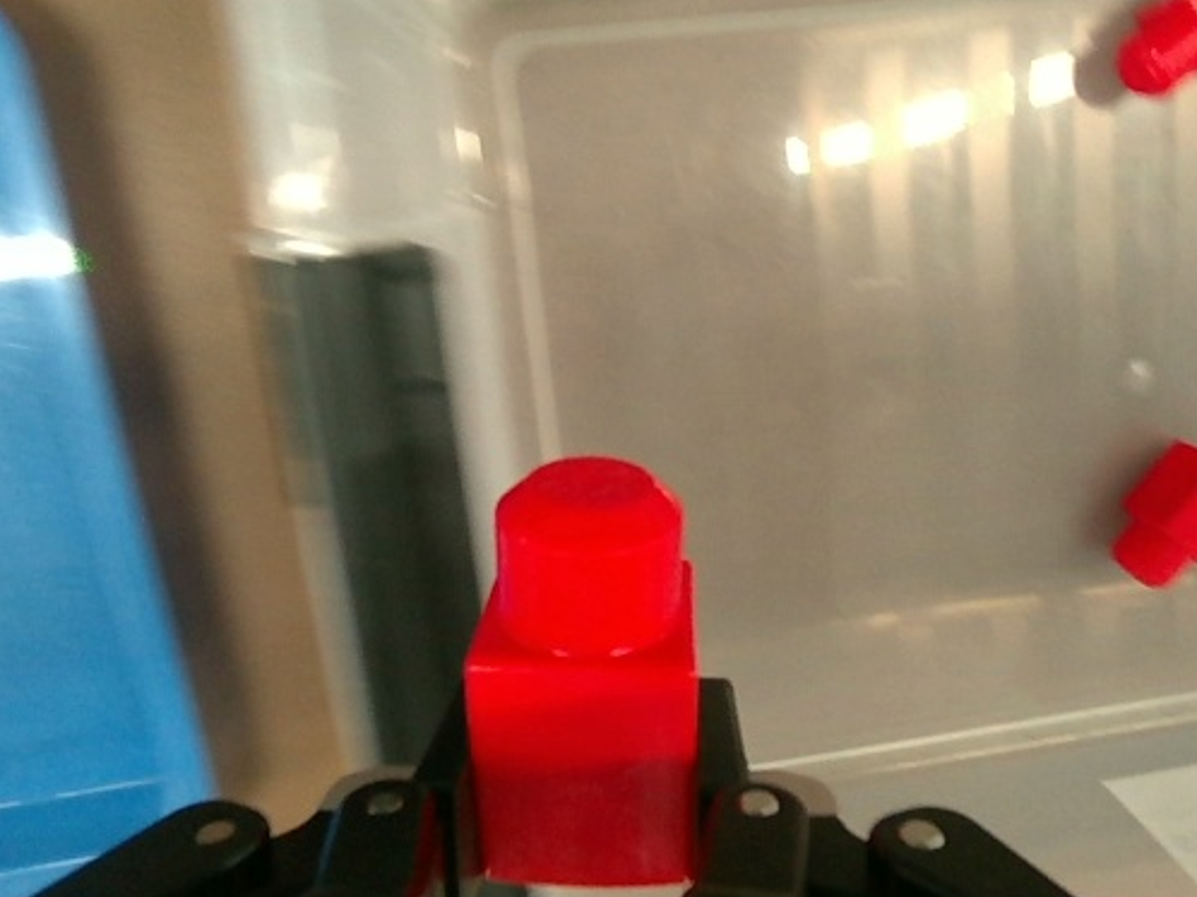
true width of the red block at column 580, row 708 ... 3.1 cm
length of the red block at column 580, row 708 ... 6.1 cm
